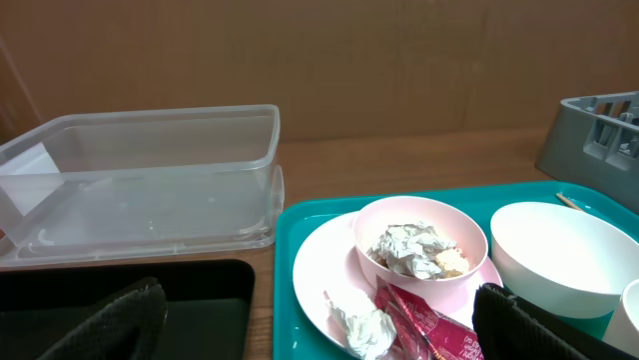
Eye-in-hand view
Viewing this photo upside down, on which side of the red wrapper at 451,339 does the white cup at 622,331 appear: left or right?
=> left
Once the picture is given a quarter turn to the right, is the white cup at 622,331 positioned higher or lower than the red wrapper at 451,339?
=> lower
